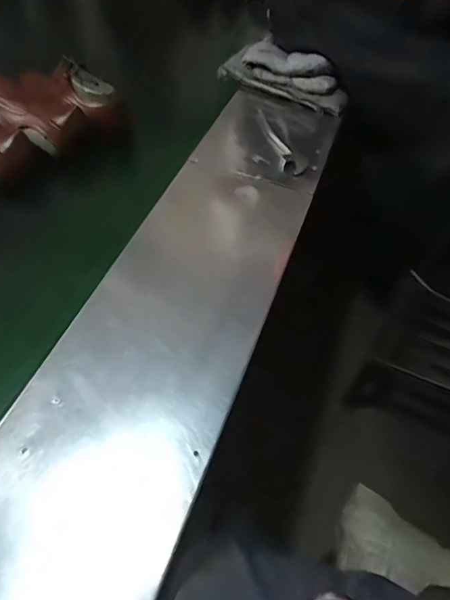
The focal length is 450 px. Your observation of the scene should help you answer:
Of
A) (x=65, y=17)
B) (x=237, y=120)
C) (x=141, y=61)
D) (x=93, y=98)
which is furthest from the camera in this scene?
(x=141, y=61)

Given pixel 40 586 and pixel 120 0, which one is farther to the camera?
pixel 120 0

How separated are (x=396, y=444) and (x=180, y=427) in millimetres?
958

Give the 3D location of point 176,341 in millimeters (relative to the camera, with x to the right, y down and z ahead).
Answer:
(-57, 49, 527)

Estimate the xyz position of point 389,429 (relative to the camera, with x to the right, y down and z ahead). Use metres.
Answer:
(0.454, 0.359, 1.252)

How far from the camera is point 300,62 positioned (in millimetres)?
872

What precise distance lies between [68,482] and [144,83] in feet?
6.580

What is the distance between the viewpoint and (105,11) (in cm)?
184.2

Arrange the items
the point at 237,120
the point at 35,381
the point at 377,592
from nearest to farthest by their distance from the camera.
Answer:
the point at 377,592 → the point at 35,381 → the point at 237,120

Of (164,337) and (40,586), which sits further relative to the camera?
(164,337)

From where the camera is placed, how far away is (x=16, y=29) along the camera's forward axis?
4.970 feet

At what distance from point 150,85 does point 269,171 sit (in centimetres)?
152.6

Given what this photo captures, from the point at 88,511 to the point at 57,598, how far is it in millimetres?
72

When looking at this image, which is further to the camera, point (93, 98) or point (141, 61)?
point (141, 61)

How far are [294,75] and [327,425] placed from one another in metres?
0.907

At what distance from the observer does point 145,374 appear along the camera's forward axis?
1.676 ft

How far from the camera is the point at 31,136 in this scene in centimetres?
76.7

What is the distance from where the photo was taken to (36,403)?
0.490 meters

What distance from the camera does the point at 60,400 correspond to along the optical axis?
49.4 centimetres

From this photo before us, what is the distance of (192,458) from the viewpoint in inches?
18.30

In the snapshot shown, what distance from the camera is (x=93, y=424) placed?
485 millimetres

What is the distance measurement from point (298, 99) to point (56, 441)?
760mm

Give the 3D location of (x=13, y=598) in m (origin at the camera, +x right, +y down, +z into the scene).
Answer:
(-0.182, 0.257, 0.386)
